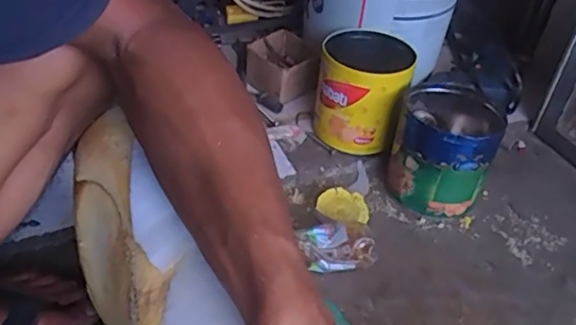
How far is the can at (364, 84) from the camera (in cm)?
93.0
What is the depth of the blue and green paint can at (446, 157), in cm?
86.8
